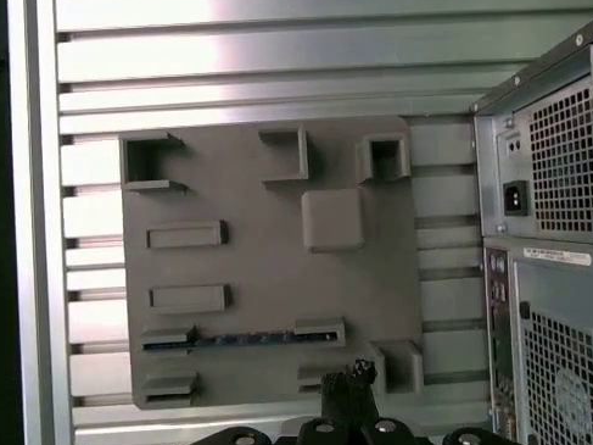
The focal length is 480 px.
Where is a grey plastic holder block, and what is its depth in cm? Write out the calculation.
Position in the image: (269, 284)
Opposite edges: (125, 270), (415, 254)
Size in pixels = √((415 − 125)² + (270 − 254)²) = 290 px
Actual size ≈ 21.8 cm
Depth = focal length × actual size ÷ size in pixels = 480 × 21.8 ÷ 290 = 36.1 cm
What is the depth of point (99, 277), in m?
0.366
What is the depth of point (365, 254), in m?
0.364
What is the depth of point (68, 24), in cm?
37.1
